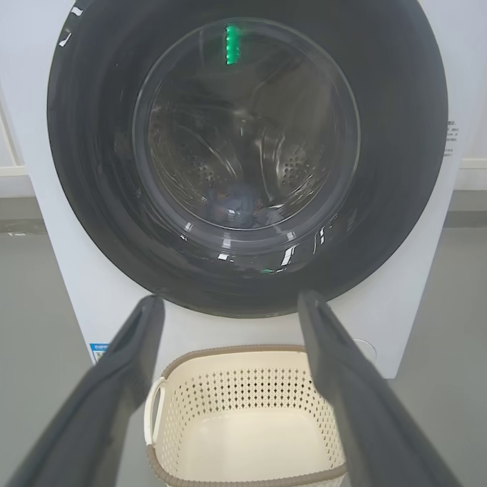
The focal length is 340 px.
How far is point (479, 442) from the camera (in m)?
0.511
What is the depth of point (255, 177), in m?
0.479
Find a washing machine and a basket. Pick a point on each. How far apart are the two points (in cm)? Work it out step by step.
Washing machine: pixel (242, 128), depth ≈ 44.9 cm
Basket: pixel (242, 436), depth ≈ 54.4 cm
Difference in the image plane ≈ 46.7 cm
Depth difference = 54.4 − 44.9 = 9.5 cm
Total distance = √(difference in the image plane² + depth difference²) = √(46.7² + 9.5²) = 47.7 cm
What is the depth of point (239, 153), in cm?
46.6
